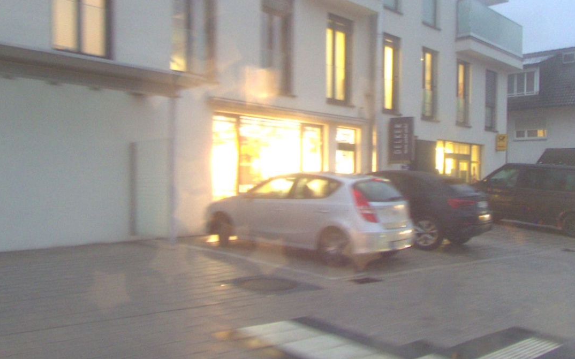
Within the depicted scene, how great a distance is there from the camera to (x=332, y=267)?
820 cm

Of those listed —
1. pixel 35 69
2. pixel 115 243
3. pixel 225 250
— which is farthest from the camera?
pixel 115 243

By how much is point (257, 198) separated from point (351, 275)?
8.79 feet

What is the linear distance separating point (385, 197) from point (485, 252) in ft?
11.2

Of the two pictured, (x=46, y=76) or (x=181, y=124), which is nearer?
(x=46, y=76)

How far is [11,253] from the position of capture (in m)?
8.89

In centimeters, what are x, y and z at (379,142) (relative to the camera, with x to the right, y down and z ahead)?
(272, -107, 1577)

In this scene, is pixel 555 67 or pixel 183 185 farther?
pixel 555 67

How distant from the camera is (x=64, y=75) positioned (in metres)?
8.25

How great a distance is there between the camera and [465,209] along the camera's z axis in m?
10.4

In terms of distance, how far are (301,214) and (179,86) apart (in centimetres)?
322

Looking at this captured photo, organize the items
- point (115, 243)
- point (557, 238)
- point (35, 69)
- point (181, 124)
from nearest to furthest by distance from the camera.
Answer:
1. point (35, 69)
2. point (115, 243)
3. point (181, 124)
4. point (557, 238)

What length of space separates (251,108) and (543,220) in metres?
9.27

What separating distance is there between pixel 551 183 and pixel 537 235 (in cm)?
224

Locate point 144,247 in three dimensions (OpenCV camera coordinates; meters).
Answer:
(-2.58, 1.18, 9.53)

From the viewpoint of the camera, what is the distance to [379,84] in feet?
51.8

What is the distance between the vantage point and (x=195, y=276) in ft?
23.6

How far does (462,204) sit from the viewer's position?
10.3 meters

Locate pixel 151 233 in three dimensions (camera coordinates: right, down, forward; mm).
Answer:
(-2782, 1072, 10876)

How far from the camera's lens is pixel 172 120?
9588 mm

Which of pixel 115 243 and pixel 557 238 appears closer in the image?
pixel 115 243

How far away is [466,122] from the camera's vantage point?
20994 millimetres

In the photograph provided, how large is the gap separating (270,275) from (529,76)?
3066 centimetres
